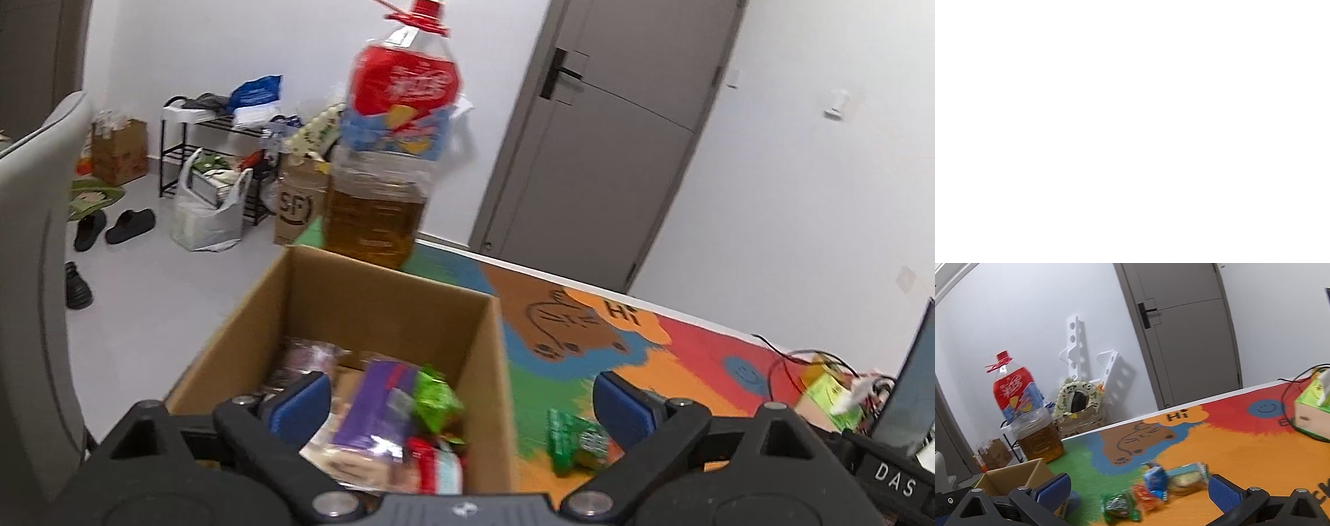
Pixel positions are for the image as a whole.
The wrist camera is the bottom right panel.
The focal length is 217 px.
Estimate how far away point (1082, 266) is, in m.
1.461
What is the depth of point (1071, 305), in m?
1.621
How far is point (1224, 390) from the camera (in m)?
1.958
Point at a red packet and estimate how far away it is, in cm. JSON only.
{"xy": [1145, 494], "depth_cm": 29.5}
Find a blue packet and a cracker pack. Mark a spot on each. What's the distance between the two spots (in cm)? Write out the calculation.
Blue packet: pixel (1155, 478), depth ≈ 30.1 cm
Cracker pack: pixel (1187, 478), depth ≈ 30.0 cm
Difference across the image ≈ 4.5 cm
Depth difference = 30.1 − 30.0 = 0.1 cm
Distance = √(difference across the image² + depth difference²) = √(4.5² + 0.1²) = 4.5 cm
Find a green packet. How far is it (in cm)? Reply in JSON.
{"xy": [1120, 506], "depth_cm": 28.0}
